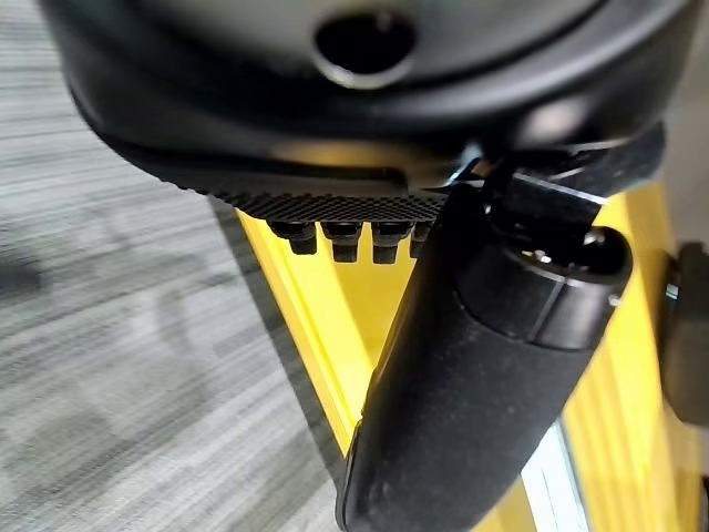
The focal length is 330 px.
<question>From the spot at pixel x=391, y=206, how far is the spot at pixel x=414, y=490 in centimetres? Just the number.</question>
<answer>7.2</answer>
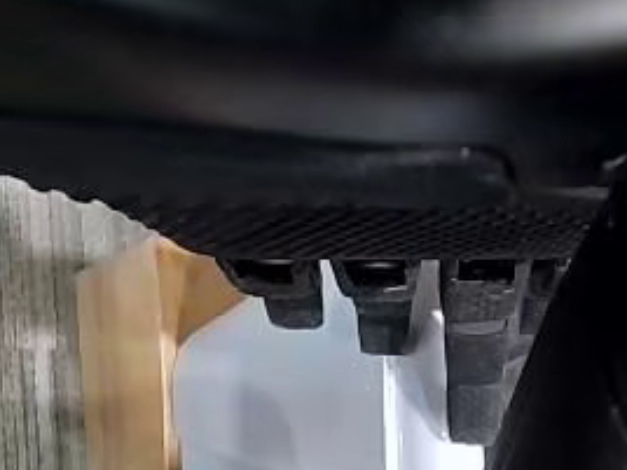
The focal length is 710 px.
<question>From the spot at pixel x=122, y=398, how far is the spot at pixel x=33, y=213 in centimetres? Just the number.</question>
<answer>15.9</answer>
